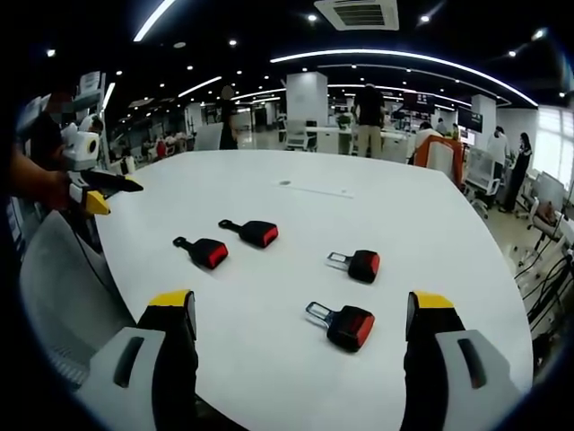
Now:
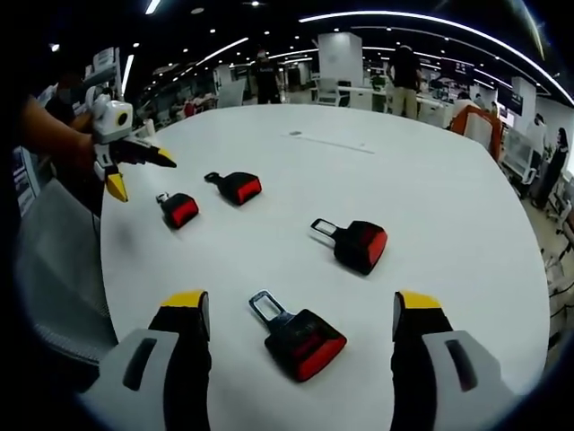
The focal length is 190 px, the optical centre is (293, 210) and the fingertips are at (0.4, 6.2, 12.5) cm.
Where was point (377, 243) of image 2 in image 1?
[375, 262]
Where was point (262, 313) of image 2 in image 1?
[317, 315]
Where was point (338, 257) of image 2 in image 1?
[351, 274]
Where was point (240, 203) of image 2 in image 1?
[264, 246]
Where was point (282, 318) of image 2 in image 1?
[332, 315]
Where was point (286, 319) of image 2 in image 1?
[334, 315]
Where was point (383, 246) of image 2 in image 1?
[378, 264]
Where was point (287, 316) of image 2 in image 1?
[334, 313]
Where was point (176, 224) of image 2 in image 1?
[211, 265]
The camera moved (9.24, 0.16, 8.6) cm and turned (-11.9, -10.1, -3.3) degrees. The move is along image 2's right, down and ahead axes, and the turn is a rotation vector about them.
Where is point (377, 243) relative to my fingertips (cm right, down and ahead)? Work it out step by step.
Same point in image 1: (375, 262)
Lens distortion: too large to triangulate
Depth by eye ≈ 18.3 cm
Right of the camera ≈ 8.8 cm
Down from the camera ≈ 3.4 cm
Offset = (right, down, depth) − fingertips = (8.8, 3.4, 18.3) − (0.4, 6.2, 12.5) = (8.4, -2.8, 5.8) cm
Between the fingers? no
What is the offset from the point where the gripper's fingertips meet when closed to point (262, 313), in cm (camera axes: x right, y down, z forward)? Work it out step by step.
Same point in image 1: (317, 315)
Lens distortion: too large to triangulate
Depth by eye ≈ 16.0 cm
Right of the camera ≈ -2.9 cm
Down from the camera ≈ 9.8 cm
Offset = (right, down, depth) − fingertips = (-2.9, 9.8, 16.0) − (0.4, 6.2, 12.5) = (-3.3, 3.6, 3.5) cm
Between the fingers? no
